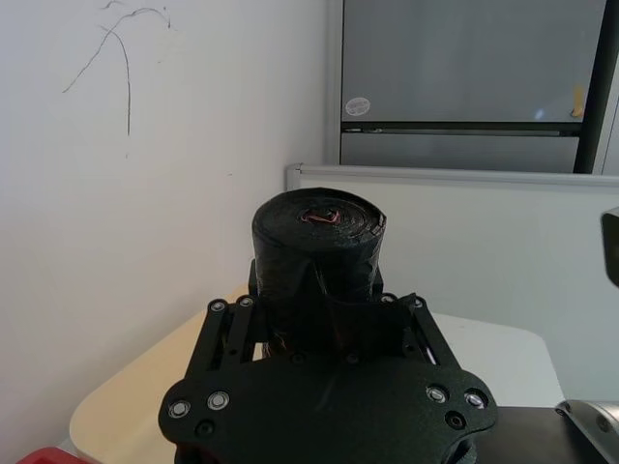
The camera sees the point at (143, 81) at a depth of 46.0 cm.
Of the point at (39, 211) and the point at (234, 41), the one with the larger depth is the point at (234, 41).
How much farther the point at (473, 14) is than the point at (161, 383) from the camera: 53.5 cm.
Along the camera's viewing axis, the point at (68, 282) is 39.3 cm out.
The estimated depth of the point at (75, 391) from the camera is 41.3 cm.
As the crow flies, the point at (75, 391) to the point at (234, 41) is 55.4 cm.
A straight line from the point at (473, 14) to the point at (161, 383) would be 106.0 cm long.
